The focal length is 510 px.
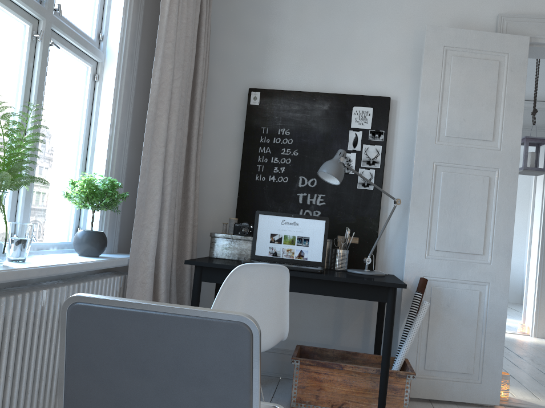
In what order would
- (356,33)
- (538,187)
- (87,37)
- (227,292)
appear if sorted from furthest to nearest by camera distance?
(538,187) → (356,33) → (87,37) → (227,292)

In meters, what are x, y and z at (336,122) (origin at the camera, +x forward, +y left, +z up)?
(3.35, -0.42, 0.54)

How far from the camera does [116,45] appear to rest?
8.83ft

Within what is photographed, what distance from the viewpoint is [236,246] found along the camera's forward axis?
10.1 ft

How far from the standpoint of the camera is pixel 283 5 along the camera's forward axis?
351cm

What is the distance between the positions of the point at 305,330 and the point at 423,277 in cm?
85

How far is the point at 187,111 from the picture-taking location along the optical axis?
124 inches

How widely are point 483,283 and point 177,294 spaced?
1.91 meters

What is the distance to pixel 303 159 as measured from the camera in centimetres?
337

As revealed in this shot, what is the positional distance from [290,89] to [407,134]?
2.77ft

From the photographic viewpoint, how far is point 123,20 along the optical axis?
107 inches

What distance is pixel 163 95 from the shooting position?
2.74 m

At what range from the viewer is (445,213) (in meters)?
3.14

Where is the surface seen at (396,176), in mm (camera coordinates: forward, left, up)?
(3334, -822, 179)

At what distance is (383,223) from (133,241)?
63.8 inches

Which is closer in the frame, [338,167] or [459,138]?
[338,167]

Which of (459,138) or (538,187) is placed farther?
(538,187)

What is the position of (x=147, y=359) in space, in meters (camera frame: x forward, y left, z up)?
(1.04, 0.26, -0.32)

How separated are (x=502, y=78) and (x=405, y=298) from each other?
5.00 ft

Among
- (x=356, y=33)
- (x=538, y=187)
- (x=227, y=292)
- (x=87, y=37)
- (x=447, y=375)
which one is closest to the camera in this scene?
(x=227, y=292)

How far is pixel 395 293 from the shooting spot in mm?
2579

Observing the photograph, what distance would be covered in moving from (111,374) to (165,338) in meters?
0.15
